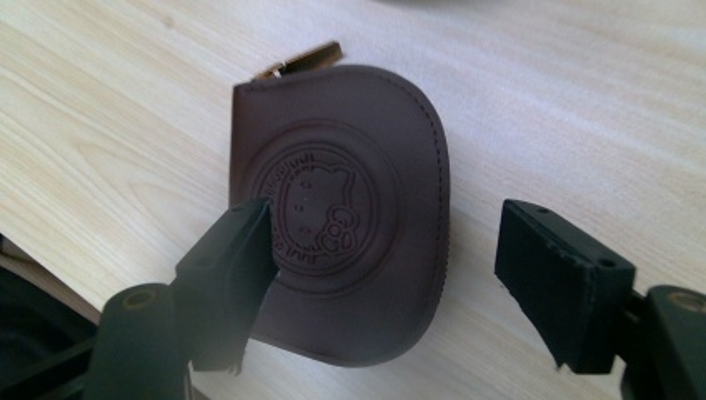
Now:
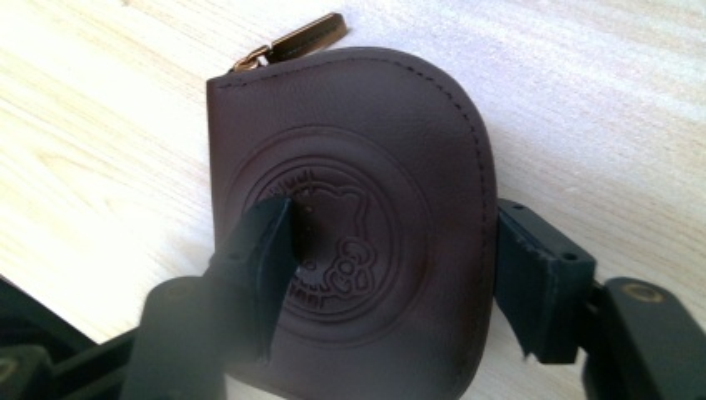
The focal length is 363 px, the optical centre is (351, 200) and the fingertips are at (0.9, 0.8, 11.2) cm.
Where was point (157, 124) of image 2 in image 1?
[183, 121]
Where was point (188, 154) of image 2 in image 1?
[208, 145]
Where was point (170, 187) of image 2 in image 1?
[188, 172]
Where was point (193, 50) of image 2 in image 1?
[220, 65]
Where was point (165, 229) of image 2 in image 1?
[179, 207]
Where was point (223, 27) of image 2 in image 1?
[246, 48]
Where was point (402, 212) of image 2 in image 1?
[379, 186]
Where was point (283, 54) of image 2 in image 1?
[293, 69]
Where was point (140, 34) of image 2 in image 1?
[178, 50]
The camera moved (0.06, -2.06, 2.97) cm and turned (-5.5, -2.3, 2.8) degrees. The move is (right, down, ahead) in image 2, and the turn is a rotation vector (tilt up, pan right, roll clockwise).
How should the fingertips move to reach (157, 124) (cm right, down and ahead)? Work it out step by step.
In image 1: (183, 121)
Lens distortion: small
Corrected for the turn = (183, 121) rotated by (5.5, 2.3, -2.8) degrees = (192, 94)
Parallax in x = 192 - 157 = 35 px
Pixels from centre = 192 - 351 = -159 px
Depth = (focal length * move right - pixels from centre * move ahead) / parallax = (363 * 0.06 - (-159) * 2.97) / 35 = (21.78 - (-472.23)) / 35 = 494.01 / 35 = 14.1 cm
Right of the camera = (x - centre x) * depth / focal length = (157 - 351) * 14.1 / 363 = -7.5 cm
Down from the camera = (y - centre y) * depth / focal length = (124 - 200) * 14.1 / 363 = -3.0 cm
From the fingertips = (right, down, depth) - fingertips = (-7.5, -3.0, 14.1) - (0.9, 0.8, 11.2) = (-8.4, -3.8, 2.9) cm
If I closed now, would that point be between the fingertips? no
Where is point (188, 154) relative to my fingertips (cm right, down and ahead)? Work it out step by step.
In image 1: (208, 145)
Lens distortion: small
Corrected for the turn = (208, 145) rotated by (5.5, 2.3, -2.8) degrees = (219, 117)
Parallax in y = 117 - 154 = -37 px
Pixels from centre = 117 - 200 = -83 px
Depth = (focal length * move down - pixels from centre * move ahead) / parallax = (363 * (-2.06) - (-83) * 2.97) / (-37) = (-747.78 - (-246.51)) / (-37) = -501.27 / (-37) = 13.5 cm
Right of the camera = (x - centre x) * depth / focal length = (188 - 351) * 13.5 / 363 = -6.1 cm
Down from the camera = (y - centre y) * depth / focal length = (154 - 200) * 13.5 / 363 = -1.7 cm
From the fingertips = (right, down, depth) - fingertips = (-6.1, -1.7, 13.5) - (0.9, 0.8, 11.2) = (-7.0, -2.5, 2.3) cm
If I closed now, would that point be between the fingertips? no
